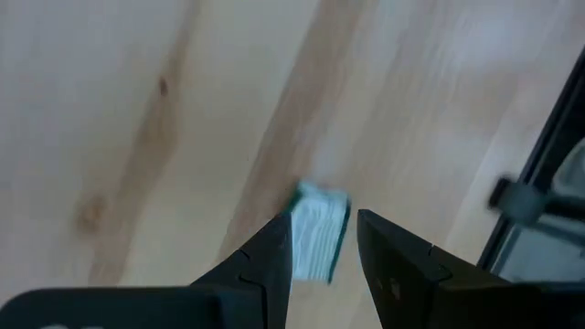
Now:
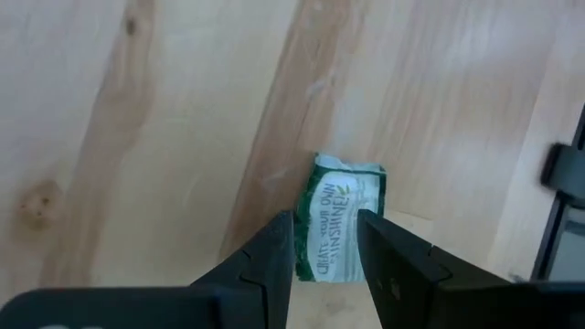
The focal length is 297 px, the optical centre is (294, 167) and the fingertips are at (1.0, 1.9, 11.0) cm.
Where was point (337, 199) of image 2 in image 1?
[310, 217]
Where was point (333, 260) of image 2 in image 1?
[300, 264]
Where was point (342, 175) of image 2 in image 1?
[317, 199]
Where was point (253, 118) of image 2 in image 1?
[253, 152]
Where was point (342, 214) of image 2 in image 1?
[312, 229]
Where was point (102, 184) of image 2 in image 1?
[138, 202]
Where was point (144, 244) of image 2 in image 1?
[165, 245]
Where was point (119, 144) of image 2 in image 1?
[150, 174]
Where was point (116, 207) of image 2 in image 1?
[146, 218]
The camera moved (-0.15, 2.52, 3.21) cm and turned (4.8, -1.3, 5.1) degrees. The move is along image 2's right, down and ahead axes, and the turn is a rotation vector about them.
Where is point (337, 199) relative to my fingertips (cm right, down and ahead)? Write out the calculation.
Same point in image 1: (310, 217)
Lens distortion: small
Without the rotation = (310, 217) rotated by (-4.8, 1.3, -5.1) degrees = (323, 241)
Shift in y = 241 - 199 = 42 px
Pixels from centre = 241 - 167 = 74 px
Depth = (focal length * move down - pixels from centre * move ahead) / shift = (297 * 2.52 - 74 * 3.21) / 42 = (748.44 - 237.54) / 42 = 510.9 / 42 = 12.2 cm
Right of the camera = (x - centre x) * depth / focal length = (337 - 294) * 12.2 / 297 = 1.8 cm
Down from the camera = (y - centre y) * depth / focal length = (199 - 167) * 12.2 / 297 = 1.3 cm
Offset = (right, down, depth) - fingertips = (1.8, 1.3, 12.2) - (1.0, 1.9, 11.0) = (0.8, -0.6, 1.2) cm
Between the fingers? maybe
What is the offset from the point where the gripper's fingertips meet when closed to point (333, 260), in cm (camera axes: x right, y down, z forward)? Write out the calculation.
Same point in image 1: (300, 264)
Lens distortion: small
Without the rotation = (300, 264) rotated by (-4.8, 1.3, -5.1) degrees = (317, 291)
Shift in y = 291 - 260 = 31 px
Pixels from centre = 291 - 167 = 124 px
Depth = (focal length * move down - pixels from centre * move ahead) / shift = (297 * 2.52 - 124 * 3.21) / 31 = (748.44 - 398.04) / 31 = 350.4 / 31 = 11.3 cm
Right of the camera = (x - centre x) * depth / focal length = (333 - 294) * 11.3 / 297 = 1.5 cm
Down from the camera = (y - centre y) * depth / focal length = (260 - 167) * 11.3 / 297 = 3.5 cm
Offset = (right, down, depth) - fingertips = (1.5, 3.5, 11.3) - (1.0, 1.9, 11.0) = (0.5, 1.6, 0.3) cm
Between the fingers? maybe
